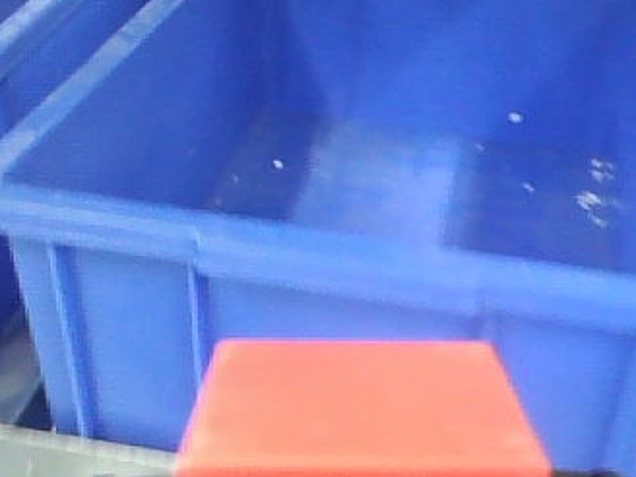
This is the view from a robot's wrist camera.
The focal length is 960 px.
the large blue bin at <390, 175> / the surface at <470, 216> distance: 88 millimeters.
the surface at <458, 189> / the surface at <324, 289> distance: 411 millimeters.
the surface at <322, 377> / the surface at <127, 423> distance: 418 millimeters.
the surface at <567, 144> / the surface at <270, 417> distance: 773 millimeters.
